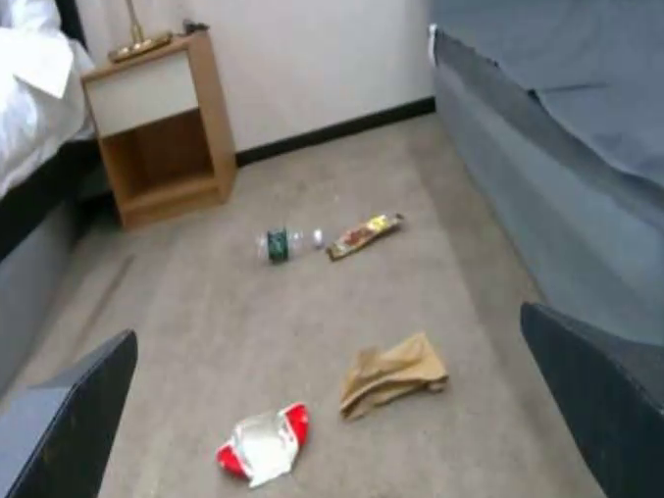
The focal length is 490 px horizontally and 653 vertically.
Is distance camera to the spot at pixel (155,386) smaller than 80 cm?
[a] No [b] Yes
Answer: a
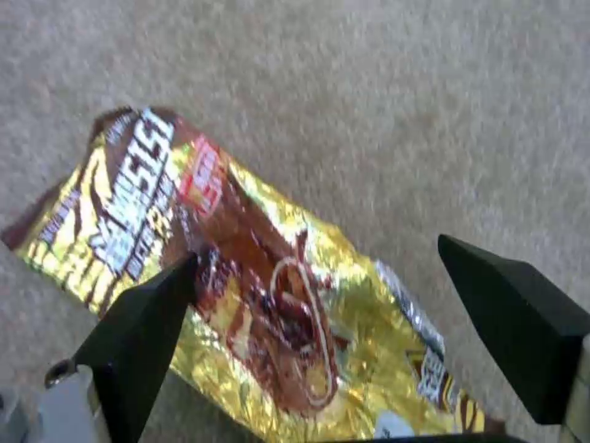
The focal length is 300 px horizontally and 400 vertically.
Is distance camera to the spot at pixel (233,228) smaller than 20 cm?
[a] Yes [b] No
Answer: a
